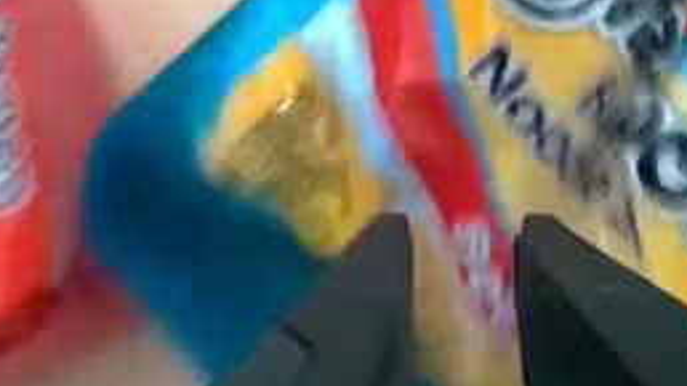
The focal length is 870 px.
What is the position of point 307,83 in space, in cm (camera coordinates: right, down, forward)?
(-0.6, -2.0, 15.9)

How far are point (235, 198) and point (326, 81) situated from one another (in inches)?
1.34

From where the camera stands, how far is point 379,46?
5.87 inches

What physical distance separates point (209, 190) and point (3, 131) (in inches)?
1.61

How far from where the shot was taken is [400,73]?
147 mm

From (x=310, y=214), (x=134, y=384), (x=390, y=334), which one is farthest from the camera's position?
(x=134, y=384)

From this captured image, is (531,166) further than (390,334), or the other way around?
(531,166)

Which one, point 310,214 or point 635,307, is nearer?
point 635,307

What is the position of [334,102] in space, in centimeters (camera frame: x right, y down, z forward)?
(-0.1, -1.7, 15.6)

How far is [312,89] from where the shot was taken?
0.16 meters

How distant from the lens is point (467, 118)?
142 mm

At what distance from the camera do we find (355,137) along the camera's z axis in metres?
0.15

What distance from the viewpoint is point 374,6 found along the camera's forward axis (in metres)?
0.15

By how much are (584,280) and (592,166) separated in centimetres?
5.6

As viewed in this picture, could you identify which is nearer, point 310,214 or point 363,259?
point 363,259

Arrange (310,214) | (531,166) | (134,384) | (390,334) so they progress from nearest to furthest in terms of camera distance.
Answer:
(390,334)
(531,166)
(310,214)
(134,384)

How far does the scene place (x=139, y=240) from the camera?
0.577ft

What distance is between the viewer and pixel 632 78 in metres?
0.13

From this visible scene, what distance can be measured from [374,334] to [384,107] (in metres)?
0.08

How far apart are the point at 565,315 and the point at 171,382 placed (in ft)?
0.54

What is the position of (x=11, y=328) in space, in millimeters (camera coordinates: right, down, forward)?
(-54, 22, 147)

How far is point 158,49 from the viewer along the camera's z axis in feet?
0.82
